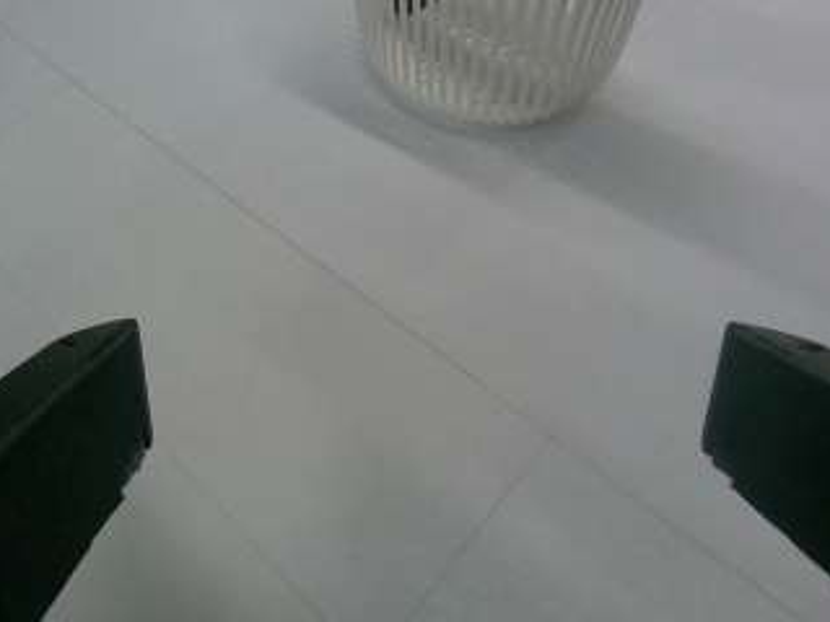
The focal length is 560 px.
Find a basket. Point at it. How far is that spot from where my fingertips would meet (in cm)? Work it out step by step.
Where the fingertips would meet: at (416, 353), depth ≈ 11.2 cm
Basket: at (496, 60), depth ≈ 22.3 cm
Forward = object depth - fingertip depth = 22.3 - 11.2 = 11.1 cm
Right of the fingertips ≈ 4.1 cm
Down from the fingertips ≈ -10.8 cm
Total distance = √(forward² + right² + down²) = √(11.1² + 4.1² + (-10.8)²) = 16.0 cm
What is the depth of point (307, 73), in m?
0.292
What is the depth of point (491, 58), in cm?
22.1
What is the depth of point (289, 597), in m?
0.175
